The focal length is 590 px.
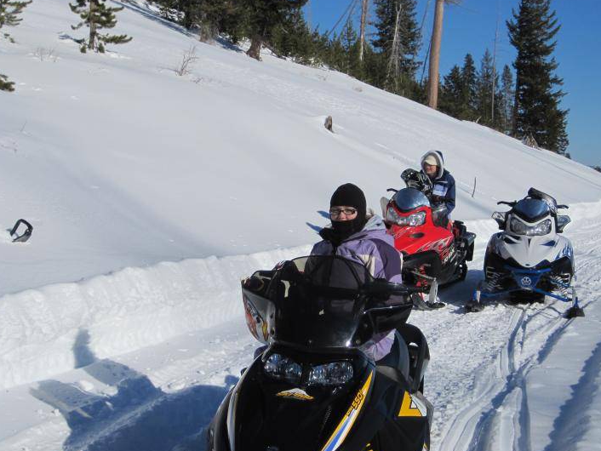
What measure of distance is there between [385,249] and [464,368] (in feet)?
7.59

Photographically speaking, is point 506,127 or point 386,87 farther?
point 506,127

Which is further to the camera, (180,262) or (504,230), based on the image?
(504,230)

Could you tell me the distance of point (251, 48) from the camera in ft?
87.1

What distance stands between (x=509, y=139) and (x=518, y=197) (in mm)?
14834

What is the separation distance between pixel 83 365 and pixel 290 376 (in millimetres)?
2744

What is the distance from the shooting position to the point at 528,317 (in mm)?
6716

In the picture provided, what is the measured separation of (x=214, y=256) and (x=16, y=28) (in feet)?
41.3

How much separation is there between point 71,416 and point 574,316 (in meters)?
5.27

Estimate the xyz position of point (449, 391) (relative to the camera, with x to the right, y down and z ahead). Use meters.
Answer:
(1.15, 1.28, 4.57)

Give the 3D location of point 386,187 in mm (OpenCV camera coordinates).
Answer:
(1864, -817, 12802)

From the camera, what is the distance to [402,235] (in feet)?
23.5

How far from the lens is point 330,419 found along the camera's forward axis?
7.69ft

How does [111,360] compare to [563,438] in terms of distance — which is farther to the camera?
[111,360]

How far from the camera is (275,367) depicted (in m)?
2.52

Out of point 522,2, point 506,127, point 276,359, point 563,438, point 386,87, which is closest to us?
point 276,359

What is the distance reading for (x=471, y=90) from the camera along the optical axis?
66463 millimetres

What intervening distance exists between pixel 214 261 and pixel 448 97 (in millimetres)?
42539

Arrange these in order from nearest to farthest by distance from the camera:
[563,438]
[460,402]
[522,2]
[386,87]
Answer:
[563,438], [460,402], [386,87], [522,2]

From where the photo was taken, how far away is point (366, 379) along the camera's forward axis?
2530mm

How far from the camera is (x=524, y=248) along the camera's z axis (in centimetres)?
710

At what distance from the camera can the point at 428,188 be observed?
28.0ft

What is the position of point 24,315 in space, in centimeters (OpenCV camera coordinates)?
(-207, 67, 440)
